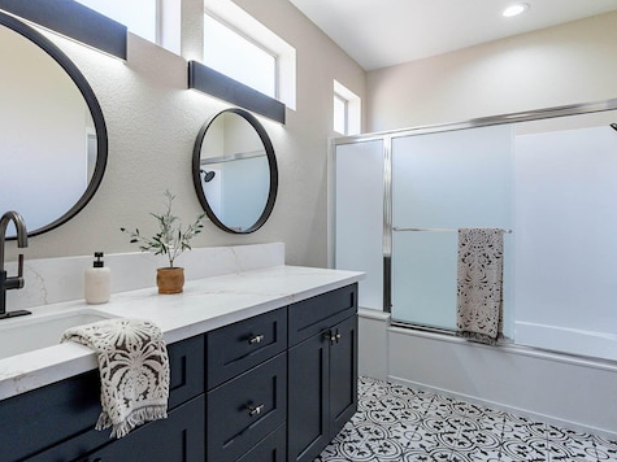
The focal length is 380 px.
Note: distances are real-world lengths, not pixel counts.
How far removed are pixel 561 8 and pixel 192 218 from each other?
3020 mm

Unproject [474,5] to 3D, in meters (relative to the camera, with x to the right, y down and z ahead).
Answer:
(1.15, -1.60, 2.78)

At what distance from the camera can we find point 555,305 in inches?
128

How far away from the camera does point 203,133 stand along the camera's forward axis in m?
1.86

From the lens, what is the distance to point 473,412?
2.52m

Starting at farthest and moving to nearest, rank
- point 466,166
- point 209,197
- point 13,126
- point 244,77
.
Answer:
point 466,166, point 244,77, point 209,197, point 13,126

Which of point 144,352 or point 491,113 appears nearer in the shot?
point 144,352

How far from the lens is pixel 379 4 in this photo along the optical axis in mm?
2696

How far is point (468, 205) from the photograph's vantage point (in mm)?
2796

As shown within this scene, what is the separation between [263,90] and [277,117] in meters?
0.27

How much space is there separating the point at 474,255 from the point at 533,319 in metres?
1.10

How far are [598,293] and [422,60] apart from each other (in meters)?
2.40

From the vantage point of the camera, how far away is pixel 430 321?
287 cm

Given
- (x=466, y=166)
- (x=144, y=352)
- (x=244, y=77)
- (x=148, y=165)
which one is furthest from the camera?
(x=466, y=166)

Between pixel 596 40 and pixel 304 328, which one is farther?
pixel 596 40

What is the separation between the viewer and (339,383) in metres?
1.98

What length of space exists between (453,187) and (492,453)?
1630mm

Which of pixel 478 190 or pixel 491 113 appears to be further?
pixel 491 113

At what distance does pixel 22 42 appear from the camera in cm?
115

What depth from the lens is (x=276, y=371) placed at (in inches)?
57.5

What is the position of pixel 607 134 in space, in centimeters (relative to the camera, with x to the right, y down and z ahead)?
(219, -73, 307)

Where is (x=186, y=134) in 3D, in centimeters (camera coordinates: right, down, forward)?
(-61, -48, 180)

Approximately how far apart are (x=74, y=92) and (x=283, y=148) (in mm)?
1458
